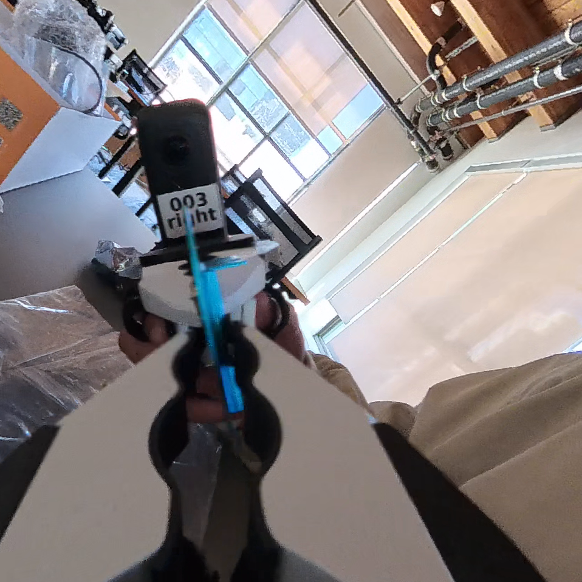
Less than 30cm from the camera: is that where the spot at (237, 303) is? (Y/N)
Y
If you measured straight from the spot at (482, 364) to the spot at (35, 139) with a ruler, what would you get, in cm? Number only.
301.7
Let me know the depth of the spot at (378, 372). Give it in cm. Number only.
385.8
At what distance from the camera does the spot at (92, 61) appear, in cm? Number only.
58.1
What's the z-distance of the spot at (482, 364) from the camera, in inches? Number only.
119.4
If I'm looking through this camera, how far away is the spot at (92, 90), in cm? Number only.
55.5
